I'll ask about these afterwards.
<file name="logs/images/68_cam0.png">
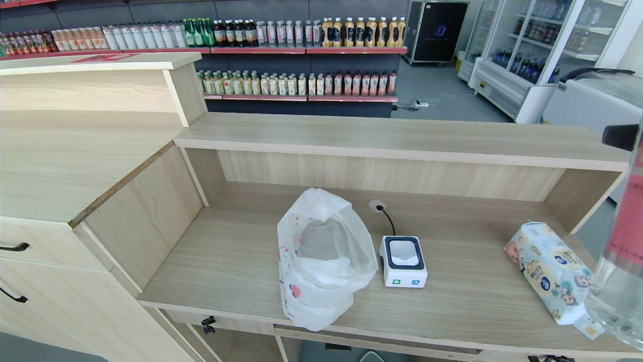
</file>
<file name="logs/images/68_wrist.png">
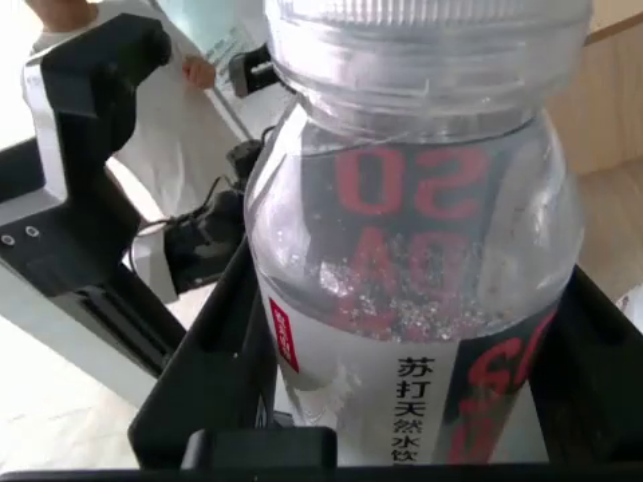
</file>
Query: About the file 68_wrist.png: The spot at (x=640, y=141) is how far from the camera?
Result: 67.9 cm
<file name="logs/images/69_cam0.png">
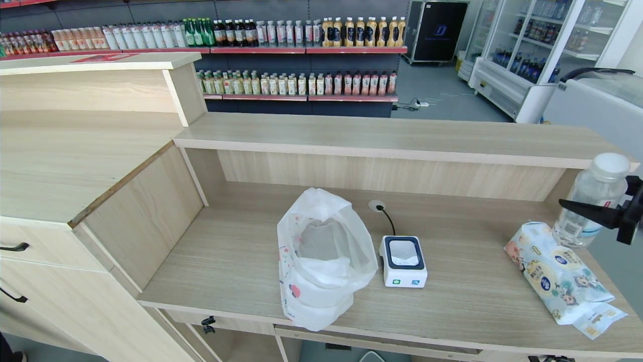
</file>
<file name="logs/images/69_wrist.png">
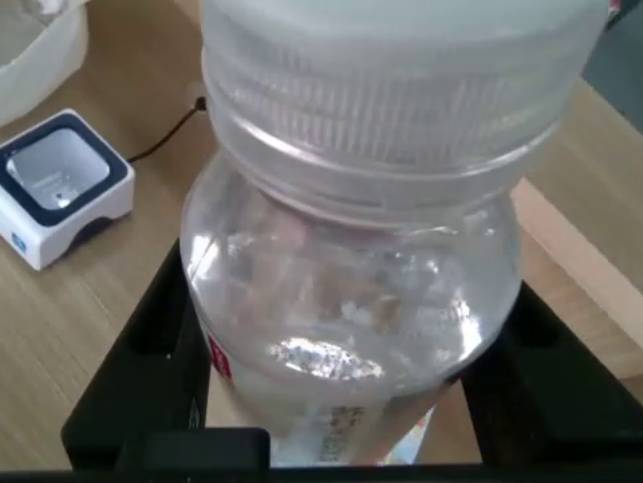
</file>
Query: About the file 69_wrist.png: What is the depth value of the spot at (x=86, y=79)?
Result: 46.8 cm
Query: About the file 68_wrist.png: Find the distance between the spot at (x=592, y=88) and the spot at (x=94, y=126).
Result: 70.3 cm
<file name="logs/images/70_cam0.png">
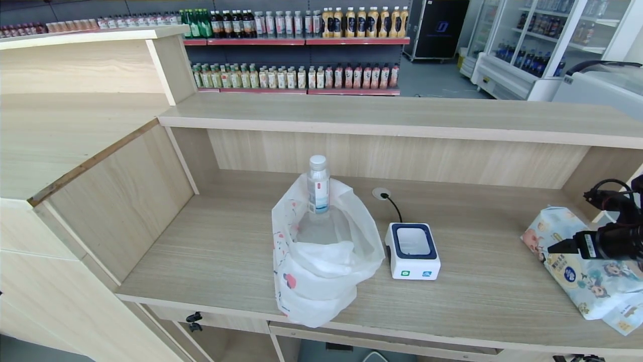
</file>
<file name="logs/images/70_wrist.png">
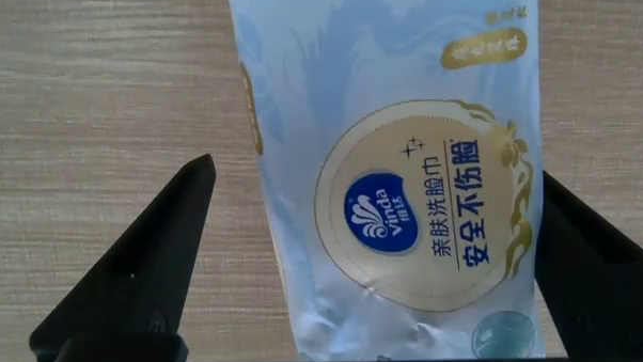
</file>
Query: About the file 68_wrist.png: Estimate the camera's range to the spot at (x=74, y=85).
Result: 21.3 cm
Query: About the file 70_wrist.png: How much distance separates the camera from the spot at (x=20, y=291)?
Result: 20.8 cm
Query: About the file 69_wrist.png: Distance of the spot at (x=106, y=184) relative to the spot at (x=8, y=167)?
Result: 7.6 cm
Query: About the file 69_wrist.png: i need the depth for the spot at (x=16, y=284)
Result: 35.8 cm
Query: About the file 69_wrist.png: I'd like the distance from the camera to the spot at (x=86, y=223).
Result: 36.3 cm
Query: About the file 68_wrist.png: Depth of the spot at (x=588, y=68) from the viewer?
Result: 62.7 cm
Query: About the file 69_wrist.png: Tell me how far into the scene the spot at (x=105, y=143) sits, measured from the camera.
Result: 37.5 cm
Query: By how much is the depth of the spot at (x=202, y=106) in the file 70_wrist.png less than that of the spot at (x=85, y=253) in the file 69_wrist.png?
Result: 20.8 cm
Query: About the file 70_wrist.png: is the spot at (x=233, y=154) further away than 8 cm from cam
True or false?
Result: true
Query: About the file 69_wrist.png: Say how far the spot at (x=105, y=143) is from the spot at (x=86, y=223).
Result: 7.3 cm
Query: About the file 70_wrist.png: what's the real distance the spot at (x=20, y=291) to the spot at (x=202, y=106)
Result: 15.9 cm
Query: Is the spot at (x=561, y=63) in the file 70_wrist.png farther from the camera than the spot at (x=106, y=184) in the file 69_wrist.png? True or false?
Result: false
